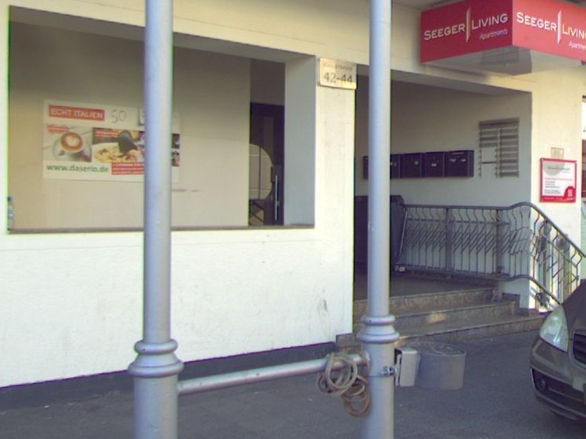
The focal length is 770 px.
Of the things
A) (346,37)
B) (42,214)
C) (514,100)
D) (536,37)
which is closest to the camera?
(536,37)

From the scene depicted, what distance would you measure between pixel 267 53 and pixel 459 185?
12.0 feet

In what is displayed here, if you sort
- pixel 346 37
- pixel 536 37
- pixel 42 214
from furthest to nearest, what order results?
1. pixel 42 214
2. pixel 346 37
3. pixel 536 37

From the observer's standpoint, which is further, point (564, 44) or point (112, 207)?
point (112, 207)

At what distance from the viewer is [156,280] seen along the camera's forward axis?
6.27 metres

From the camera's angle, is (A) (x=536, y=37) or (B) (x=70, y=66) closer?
(A) (x=536, y=37)

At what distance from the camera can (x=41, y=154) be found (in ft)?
25.6

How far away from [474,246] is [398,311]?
196 cm

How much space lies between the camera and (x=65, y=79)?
7917mm

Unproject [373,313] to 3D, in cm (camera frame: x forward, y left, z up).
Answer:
(787, -83, -92)

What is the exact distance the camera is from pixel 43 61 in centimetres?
777

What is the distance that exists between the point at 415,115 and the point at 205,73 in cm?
316

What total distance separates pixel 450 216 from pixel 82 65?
14.9ft

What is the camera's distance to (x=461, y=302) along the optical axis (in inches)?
337

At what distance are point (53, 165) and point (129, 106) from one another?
3.12 ft

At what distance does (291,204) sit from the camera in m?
7.36

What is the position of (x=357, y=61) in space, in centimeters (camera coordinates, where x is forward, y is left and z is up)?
(744, -64, 146)

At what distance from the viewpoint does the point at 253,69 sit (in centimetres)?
1082

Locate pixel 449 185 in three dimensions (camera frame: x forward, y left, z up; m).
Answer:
(9.88, -2.03, 0.41)

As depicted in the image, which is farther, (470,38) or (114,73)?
(114,73)

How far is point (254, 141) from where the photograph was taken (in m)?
9.10

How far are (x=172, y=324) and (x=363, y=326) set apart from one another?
6.81 ft

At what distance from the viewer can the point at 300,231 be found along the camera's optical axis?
6.98m
